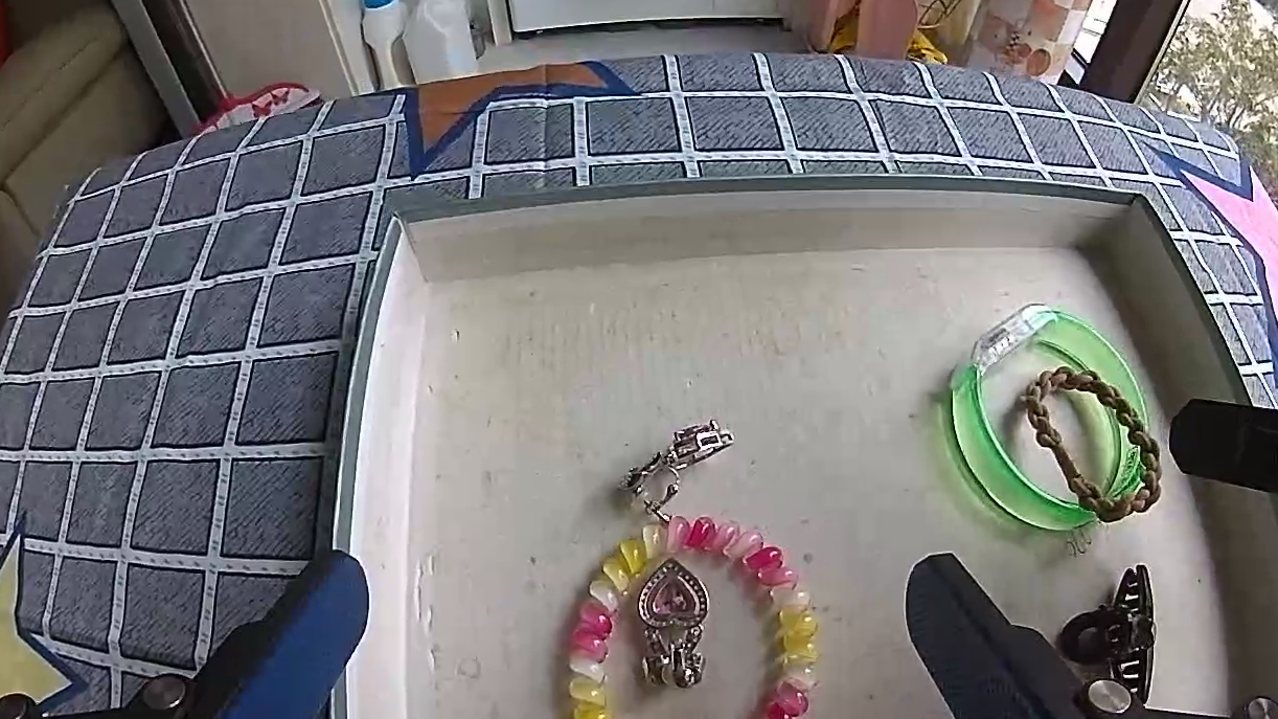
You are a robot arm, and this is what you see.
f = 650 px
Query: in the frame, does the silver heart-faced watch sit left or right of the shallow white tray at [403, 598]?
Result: Right
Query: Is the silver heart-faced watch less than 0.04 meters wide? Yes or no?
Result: Yes
